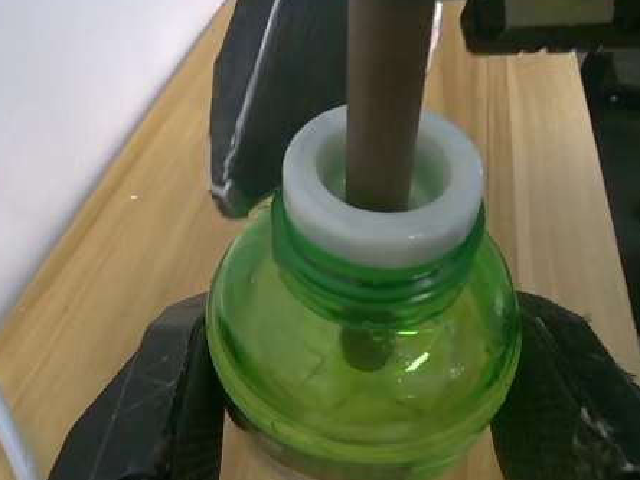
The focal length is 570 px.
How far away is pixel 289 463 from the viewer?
0.233 feet

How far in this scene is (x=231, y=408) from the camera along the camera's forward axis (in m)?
0.07

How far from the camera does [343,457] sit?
0.07 metres

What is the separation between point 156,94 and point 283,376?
38.1cm

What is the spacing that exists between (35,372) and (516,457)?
0.23 meters

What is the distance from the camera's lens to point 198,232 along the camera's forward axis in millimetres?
306

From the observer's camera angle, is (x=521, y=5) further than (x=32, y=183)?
No

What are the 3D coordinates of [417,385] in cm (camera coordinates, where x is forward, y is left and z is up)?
(6.6, -1.1, -1.7)

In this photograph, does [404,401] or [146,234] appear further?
[146,234]

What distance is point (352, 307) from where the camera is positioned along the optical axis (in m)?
0.06

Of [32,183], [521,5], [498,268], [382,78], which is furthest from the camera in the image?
[32,183]

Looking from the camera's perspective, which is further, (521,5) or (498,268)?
(521,5)

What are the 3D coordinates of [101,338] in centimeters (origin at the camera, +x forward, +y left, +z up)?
(25.7, 10.0, -4.5)

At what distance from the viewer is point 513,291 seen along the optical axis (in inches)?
3.04

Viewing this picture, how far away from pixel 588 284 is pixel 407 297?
0.843 ft

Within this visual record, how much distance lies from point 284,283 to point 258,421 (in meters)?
0.02

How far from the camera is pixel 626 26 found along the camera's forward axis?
0.10 metres

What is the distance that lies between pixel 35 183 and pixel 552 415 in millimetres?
287

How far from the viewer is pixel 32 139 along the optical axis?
28.3 cm

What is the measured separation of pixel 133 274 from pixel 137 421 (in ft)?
0.77

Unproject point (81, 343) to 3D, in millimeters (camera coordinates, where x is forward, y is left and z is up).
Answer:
(254, 108, -47)

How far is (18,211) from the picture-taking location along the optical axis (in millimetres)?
279

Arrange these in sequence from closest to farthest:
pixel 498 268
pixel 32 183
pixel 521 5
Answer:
pixel 498 268 → pixel 521 5 → pixel 32 183
